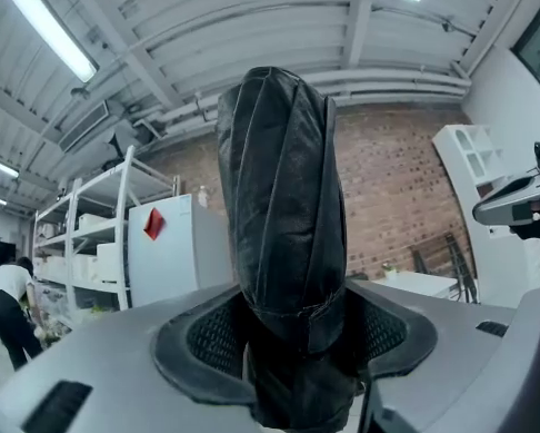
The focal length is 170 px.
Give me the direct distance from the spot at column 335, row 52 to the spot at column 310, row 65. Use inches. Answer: About 11.3 in
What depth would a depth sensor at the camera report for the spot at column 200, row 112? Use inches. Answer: About 56.4 in
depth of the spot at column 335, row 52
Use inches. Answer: About 45.5 in
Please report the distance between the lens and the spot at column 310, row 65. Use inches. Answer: About 51.5 in
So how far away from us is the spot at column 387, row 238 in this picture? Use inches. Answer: About 47.1 in
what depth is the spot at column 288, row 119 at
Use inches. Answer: About 3.0 in
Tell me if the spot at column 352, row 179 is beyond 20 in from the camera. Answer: Yes
